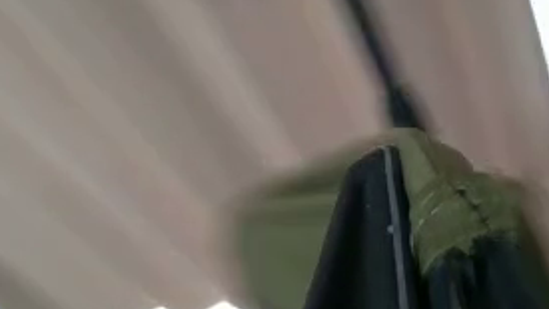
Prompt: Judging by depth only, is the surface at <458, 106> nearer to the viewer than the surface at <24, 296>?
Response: Yes.

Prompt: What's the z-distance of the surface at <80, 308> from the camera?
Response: I'd say 1660 millimeters.

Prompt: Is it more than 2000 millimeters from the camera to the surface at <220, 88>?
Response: No.

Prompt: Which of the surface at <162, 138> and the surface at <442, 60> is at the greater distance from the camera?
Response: Looks like the surface at <162, 138>.

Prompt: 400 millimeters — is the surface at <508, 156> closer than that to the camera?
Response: No.

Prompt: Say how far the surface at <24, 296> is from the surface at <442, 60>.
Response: 1235 millimeters

